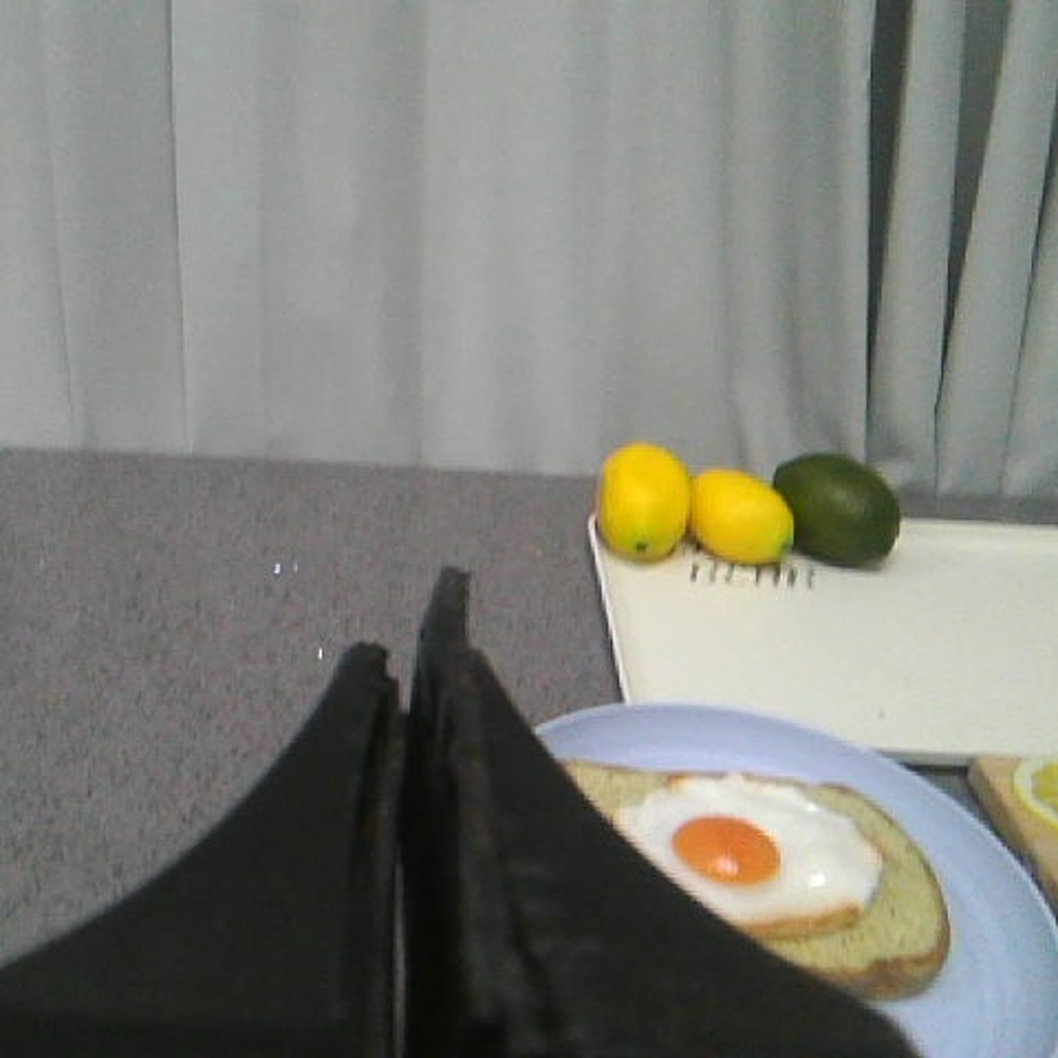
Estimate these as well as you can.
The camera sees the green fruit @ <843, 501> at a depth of 0.692 m.
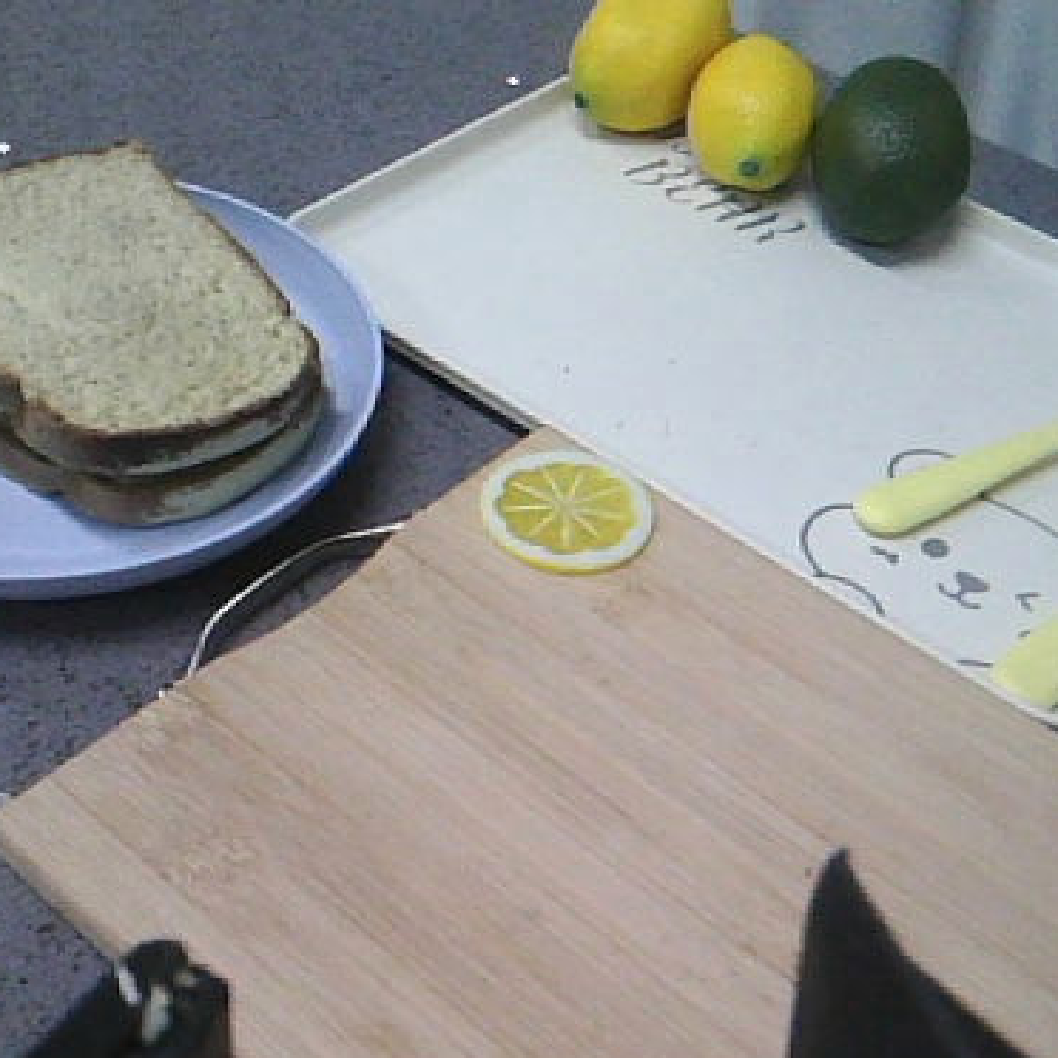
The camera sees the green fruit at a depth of 0.583 m.
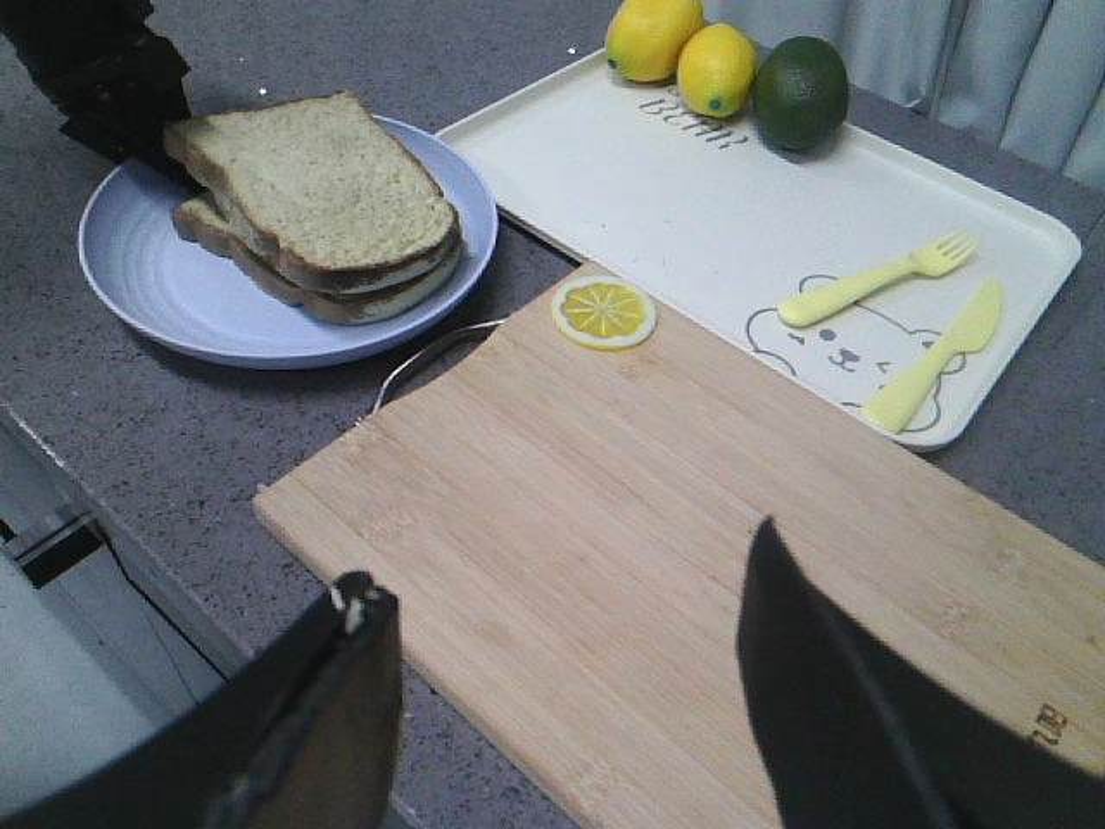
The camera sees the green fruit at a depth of 0.583 m.
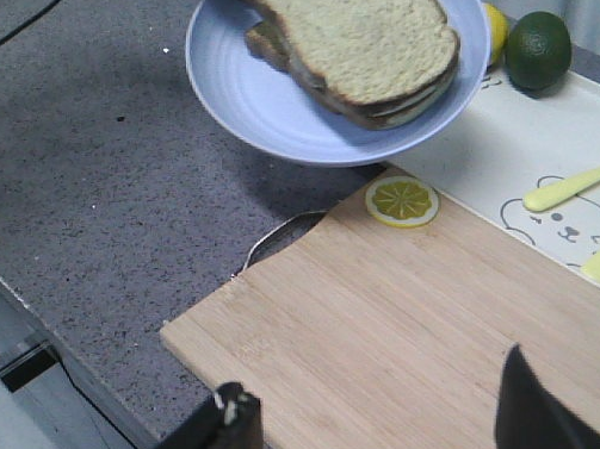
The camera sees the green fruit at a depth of 0.582 m.
